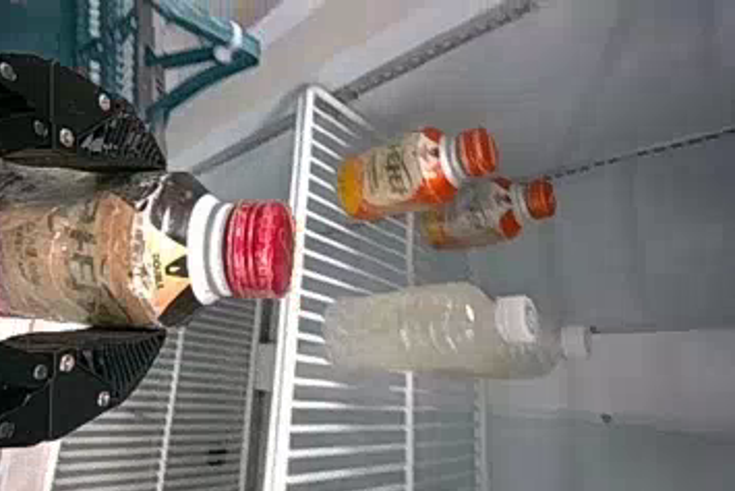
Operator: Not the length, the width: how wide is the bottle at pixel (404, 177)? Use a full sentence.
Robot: The real width of the bottle at pixel (404, 177) is roughly 6.0 cm.
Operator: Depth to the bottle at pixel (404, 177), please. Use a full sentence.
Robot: From the lens, the bottle at pixel (404, 177) is about 35.8 cm away.
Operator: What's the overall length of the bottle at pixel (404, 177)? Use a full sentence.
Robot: In the real world, the longest dimension of the bottle at pixel (404, 177) is about 13.3 cm.
